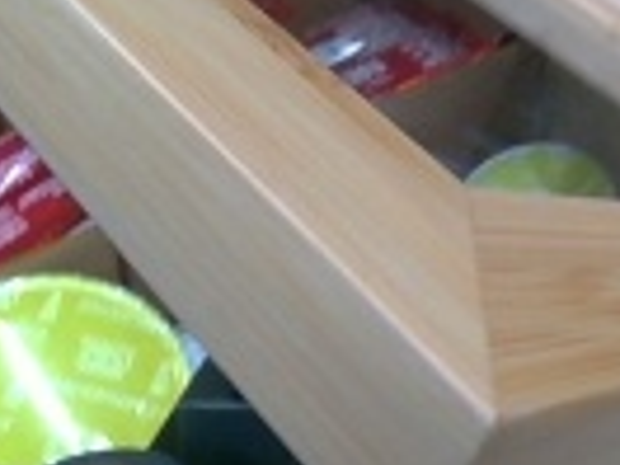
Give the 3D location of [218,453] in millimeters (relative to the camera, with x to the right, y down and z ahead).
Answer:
(-6, 15, 75)

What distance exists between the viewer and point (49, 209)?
0.27 m

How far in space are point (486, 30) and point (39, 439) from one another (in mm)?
183

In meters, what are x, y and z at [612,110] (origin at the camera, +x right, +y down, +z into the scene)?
(0.088, -0.035, 0.285)

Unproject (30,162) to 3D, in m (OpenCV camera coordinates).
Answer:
(-0.069, -0.018, 0.281)

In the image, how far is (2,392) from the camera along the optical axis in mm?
215

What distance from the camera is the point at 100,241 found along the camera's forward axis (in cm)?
24.7

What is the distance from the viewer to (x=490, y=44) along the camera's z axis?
312 mm

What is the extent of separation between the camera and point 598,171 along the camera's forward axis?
286mm

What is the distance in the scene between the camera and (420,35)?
1.057 feet

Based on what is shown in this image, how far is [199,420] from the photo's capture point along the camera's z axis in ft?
0.25

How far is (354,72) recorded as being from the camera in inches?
12.13

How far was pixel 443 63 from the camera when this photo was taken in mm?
287
